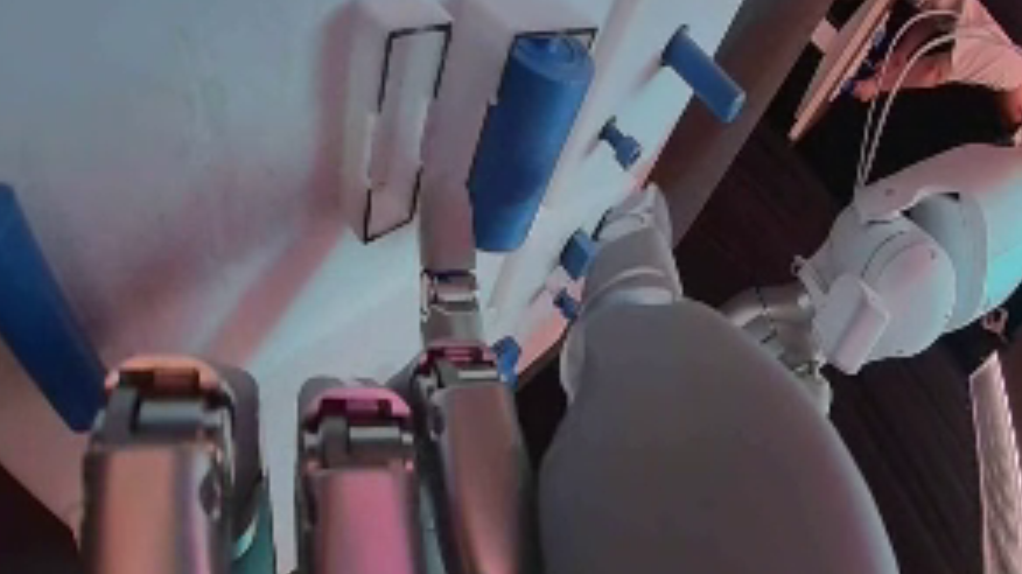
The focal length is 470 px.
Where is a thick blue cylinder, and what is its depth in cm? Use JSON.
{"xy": [544, 85], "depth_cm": 11.9}
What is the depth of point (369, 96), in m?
0.103
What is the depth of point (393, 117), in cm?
11.0
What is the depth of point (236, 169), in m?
0.095
